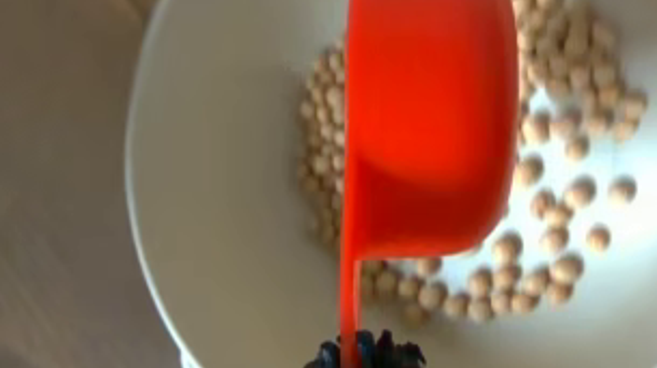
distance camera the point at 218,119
About 8.9 in from the camera.

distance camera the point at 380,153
About 3.7 in from the camera.

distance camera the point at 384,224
About 3.8 in from the camera.

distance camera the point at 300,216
About 9.5 in from the camera.

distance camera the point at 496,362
About 7.9 in from the camera.

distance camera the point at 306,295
About 8.8 in from the camera.

